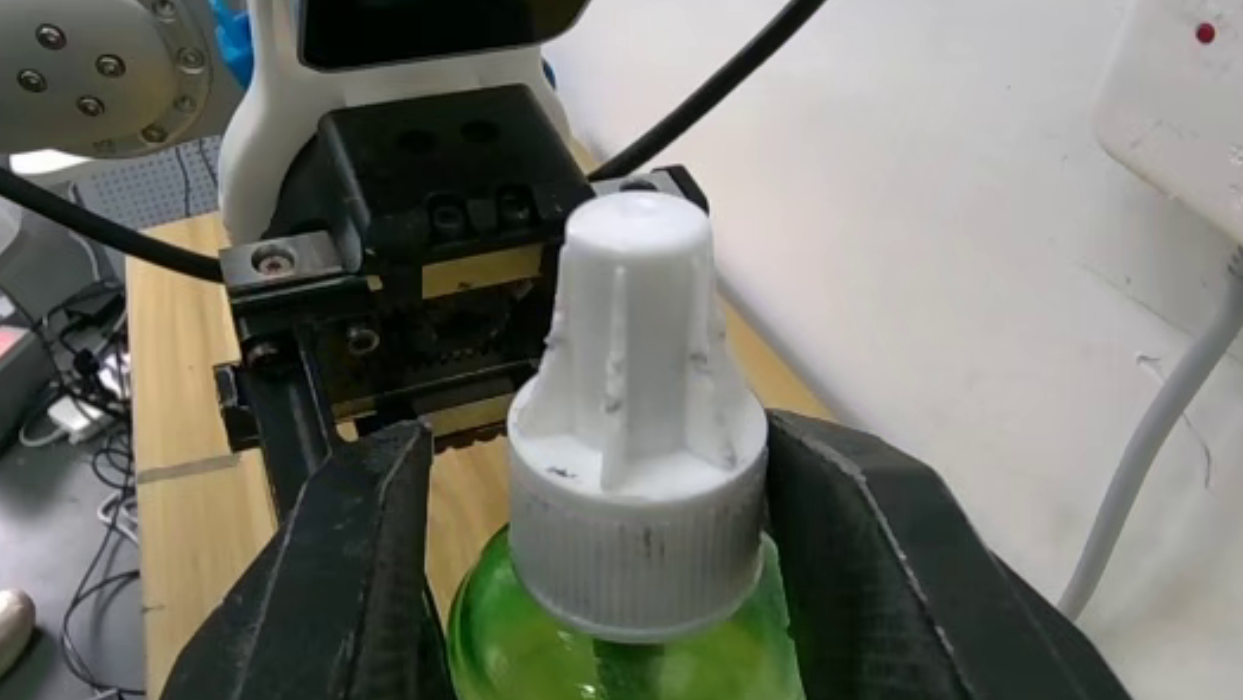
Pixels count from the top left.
Give your best guess for how wide the white ribbed cap is. I need it in centimetres.
Answer: Close to 2.6 cm.
How long do you think the white ribbed cap is in centimetres?
Answer: It comes to about 4.6 cm.
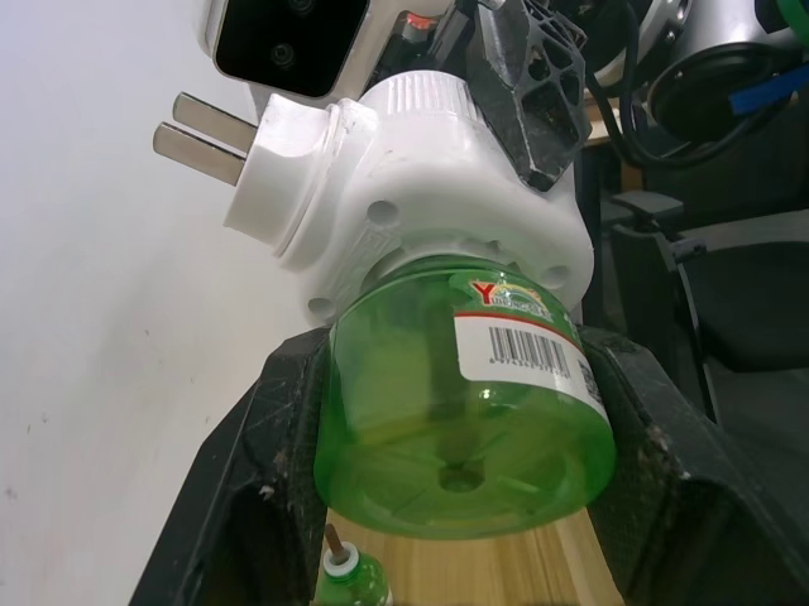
Give your best guess for how wide the bottle is. I need it in centimetres.
Answer: Close to 3.9 cm.
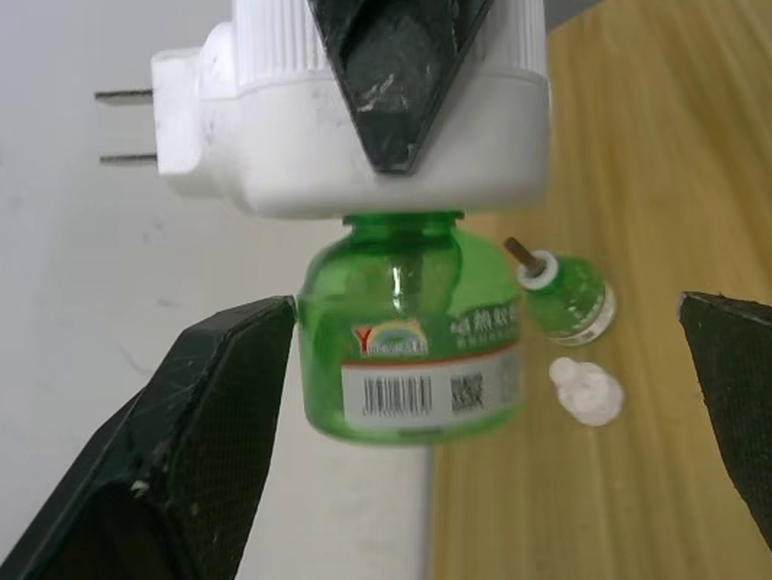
Give your best guess for how wide the white cap is. I need it in centimetres.
Answer: Close to 2.8 cm.
